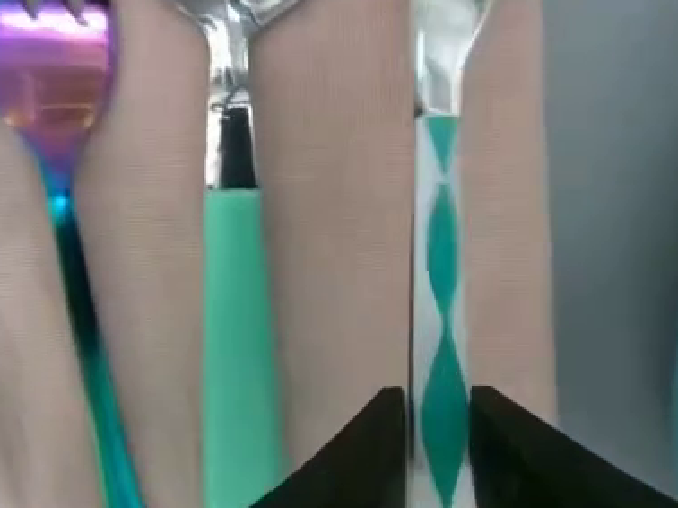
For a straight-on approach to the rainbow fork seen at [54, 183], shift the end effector 75 mm left and 41 mm up.
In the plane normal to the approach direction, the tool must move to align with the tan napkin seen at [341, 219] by 20 mm left and 32 mm up.
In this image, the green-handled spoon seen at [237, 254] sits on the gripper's left.
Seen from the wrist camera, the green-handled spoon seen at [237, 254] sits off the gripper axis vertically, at 25 mm up.
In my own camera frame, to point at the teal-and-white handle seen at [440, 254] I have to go up.
